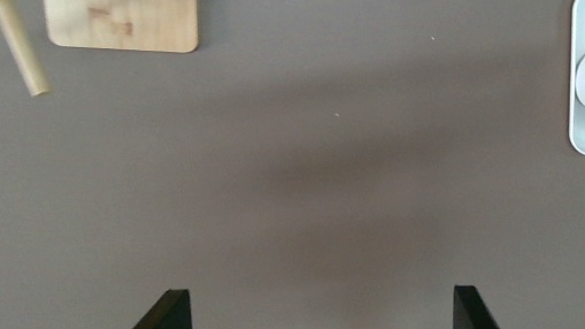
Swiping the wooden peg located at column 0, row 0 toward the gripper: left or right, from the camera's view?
Right
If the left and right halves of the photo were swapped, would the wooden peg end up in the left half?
No
